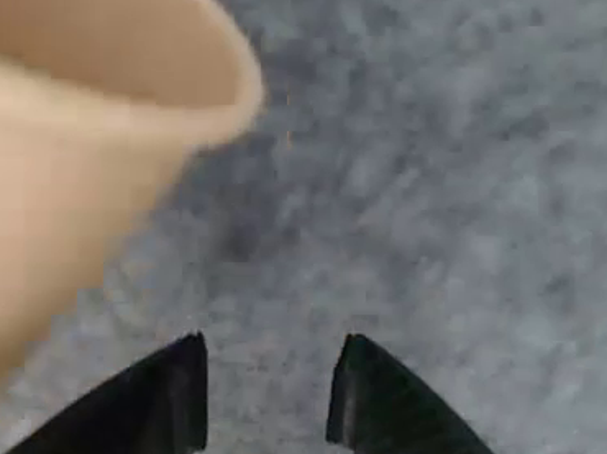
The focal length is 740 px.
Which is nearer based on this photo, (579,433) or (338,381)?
(338,381)

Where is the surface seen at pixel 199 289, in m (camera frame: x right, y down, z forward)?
(-0.019, 0.011, 0.131)

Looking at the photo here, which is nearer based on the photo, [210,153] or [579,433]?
[210,153]

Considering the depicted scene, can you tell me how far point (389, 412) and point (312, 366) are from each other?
3.3 cm

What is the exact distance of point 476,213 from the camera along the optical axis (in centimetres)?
12.8

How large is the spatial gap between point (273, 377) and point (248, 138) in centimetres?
4.6

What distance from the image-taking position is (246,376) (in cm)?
13.8

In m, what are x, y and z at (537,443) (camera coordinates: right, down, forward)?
(0.045, 0.042, 0.146)

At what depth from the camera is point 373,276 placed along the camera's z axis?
13.1cm

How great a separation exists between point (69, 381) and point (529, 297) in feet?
0.28

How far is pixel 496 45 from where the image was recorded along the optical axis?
4.63 inches

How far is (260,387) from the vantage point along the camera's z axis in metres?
0.14

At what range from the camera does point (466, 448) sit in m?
0.10

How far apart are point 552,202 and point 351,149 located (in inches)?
1.38

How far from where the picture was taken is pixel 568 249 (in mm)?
131

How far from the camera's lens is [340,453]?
0.476 feet

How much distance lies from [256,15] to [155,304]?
5.3 centimetres

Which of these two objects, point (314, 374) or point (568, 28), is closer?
point (568, 28)

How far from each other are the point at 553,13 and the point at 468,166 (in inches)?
1.03

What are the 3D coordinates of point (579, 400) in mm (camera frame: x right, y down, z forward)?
(51, 33, 143)

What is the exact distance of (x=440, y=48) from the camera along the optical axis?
0.385 feet
